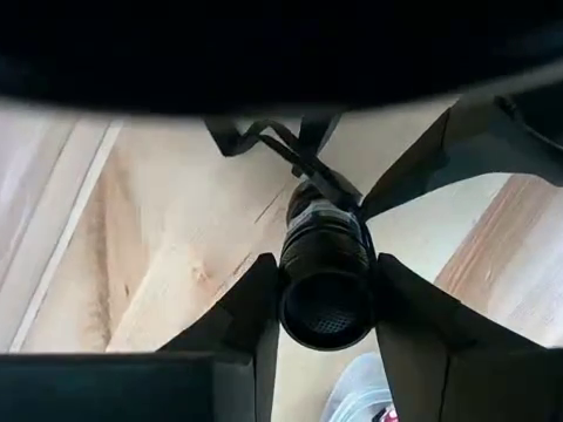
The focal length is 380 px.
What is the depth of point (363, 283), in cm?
9.3
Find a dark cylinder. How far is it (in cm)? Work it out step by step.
Location: (325, 304)
Endpoints: (280, 265), (368, 265)
Span in pixels = 368 - 280 = 88 px
Real span ≈ 2.2 cm
Depth = focal length * real span / span in pixels = 380 * 2.2 / 88 = 9.5 cm
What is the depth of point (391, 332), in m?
0.083
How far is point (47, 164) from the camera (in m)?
0.200
